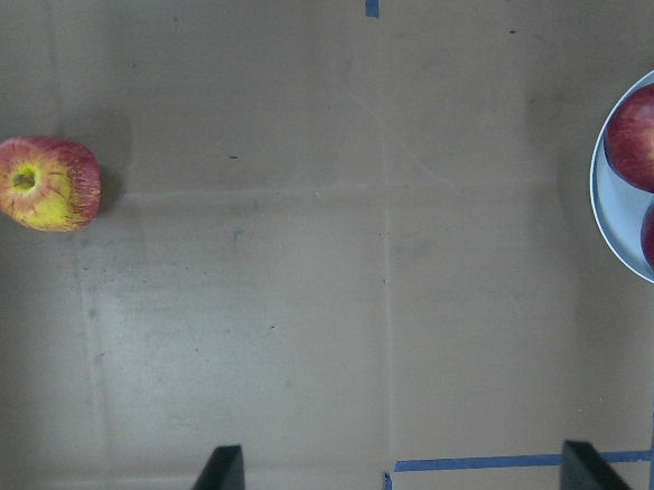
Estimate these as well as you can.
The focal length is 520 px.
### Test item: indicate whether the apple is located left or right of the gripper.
left

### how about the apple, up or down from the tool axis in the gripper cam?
up

